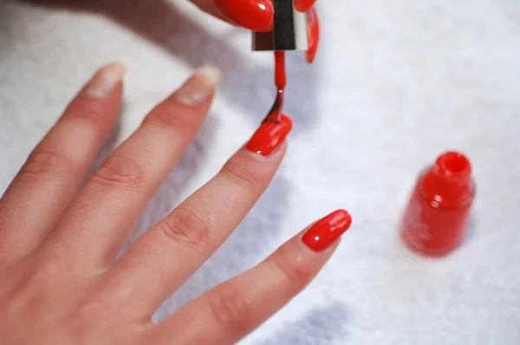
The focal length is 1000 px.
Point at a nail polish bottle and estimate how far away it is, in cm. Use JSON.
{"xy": [439, 206], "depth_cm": 39.5}
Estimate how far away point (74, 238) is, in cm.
36.7
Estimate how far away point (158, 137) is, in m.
0.40
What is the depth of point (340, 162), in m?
0.43
